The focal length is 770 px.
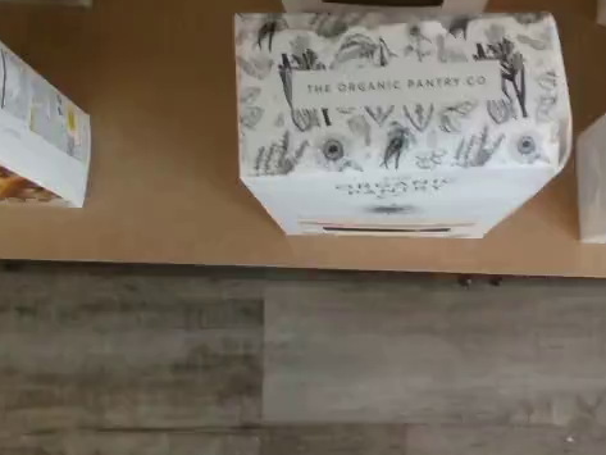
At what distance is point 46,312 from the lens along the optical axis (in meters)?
0.55

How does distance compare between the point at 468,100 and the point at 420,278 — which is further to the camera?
the point at 420,278

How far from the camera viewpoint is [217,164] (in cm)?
47.6

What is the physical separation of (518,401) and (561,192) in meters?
0.15

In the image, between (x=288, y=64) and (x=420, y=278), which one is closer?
(x=288, y=64)

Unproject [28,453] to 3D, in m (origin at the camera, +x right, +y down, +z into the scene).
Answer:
(-0.184, 0.151, 0.534)

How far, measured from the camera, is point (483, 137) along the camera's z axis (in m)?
0.28

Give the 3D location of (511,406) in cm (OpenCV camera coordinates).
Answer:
(14.1, 12.1, 51.3)

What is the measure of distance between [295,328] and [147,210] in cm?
13.2

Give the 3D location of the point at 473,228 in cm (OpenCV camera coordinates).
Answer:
(9.3, 0.1, 41.8)

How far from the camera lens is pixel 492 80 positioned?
0.28 m

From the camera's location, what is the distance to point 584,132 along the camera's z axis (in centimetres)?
44.5

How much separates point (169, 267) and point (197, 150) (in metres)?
0.10

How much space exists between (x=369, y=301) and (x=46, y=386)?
0.23 m

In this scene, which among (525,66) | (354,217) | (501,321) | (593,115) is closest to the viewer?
(525,66)

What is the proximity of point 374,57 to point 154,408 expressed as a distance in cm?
33.4

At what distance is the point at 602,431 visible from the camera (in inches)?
19.91

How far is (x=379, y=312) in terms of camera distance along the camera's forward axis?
0.53m

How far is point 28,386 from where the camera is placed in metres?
0.54

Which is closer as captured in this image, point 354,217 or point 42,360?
point 354,217

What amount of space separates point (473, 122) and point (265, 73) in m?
0.08

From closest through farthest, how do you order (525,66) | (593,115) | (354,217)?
(525,66) < (354,217) < (593,115)

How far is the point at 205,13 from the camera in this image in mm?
490
